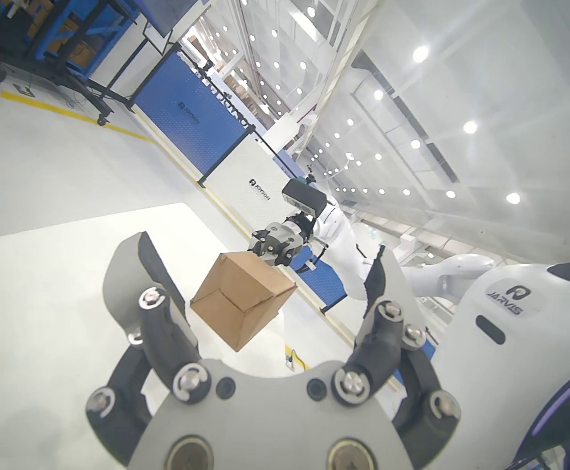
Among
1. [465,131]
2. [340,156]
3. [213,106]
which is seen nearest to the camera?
[213,106]

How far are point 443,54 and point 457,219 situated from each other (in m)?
3.690

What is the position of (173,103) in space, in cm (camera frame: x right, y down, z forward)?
(-141.7, -194.5, 297.7)

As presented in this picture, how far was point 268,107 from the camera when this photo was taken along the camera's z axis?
624.4 cm

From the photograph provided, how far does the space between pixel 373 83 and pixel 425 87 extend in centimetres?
121.3

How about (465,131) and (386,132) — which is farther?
(386,132)

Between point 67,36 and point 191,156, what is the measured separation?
5.720ft

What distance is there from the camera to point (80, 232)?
0.365 metres

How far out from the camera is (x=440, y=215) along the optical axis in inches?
219.69

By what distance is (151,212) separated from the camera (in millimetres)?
589

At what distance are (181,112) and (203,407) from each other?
372.1 cm

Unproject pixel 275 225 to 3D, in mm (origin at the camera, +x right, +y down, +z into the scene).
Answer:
(6, -25, 401)

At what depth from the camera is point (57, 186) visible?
1.152 m

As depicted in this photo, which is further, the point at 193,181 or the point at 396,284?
the point at 193,181

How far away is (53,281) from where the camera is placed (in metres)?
0.277

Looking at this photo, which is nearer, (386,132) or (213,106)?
(213,106)

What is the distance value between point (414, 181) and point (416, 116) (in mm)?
1736

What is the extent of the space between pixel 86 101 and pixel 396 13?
483.9 cm

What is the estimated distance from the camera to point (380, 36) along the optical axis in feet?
12.253

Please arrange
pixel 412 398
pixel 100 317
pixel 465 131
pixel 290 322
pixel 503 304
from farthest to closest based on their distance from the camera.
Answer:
pixel 465 131
pixel 290 322
pixel 503 304
pixel 100 317
pixel 412 398

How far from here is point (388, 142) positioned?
5.477 metres

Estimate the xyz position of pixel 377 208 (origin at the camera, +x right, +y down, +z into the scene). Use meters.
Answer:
(3.434, -1.014, 6.910)

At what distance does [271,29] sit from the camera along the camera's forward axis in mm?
4728
